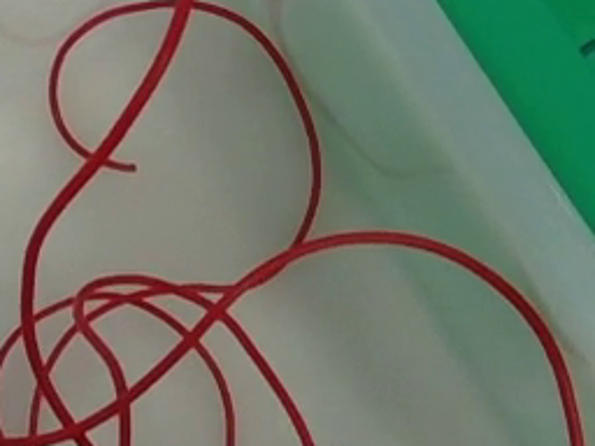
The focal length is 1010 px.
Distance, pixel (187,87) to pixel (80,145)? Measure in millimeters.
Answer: approx. 27 millimeters
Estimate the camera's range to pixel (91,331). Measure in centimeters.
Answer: approx. 22.2 centimeters
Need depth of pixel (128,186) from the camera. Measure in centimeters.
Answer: approx. 22.8 centimeters
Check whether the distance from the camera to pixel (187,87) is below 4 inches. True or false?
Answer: false
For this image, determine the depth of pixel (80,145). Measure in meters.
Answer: approx. 0.229 meters
